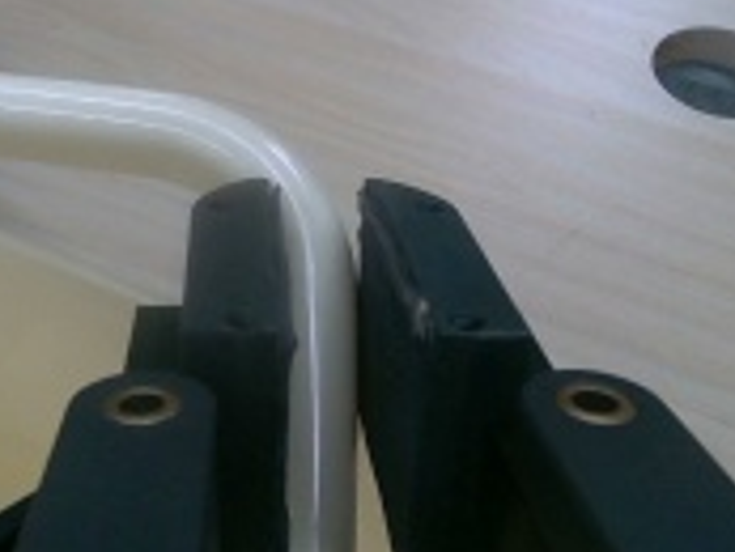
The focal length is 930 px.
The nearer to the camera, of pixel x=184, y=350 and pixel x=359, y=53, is pixel x=184, y=350.
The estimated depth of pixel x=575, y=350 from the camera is 29.6 cm.
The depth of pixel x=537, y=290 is 30.7 cm.
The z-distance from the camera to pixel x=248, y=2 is 37.8 cm.
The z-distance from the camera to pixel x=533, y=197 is 32.8 cm.
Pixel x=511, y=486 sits 7.8 cm from the camera.
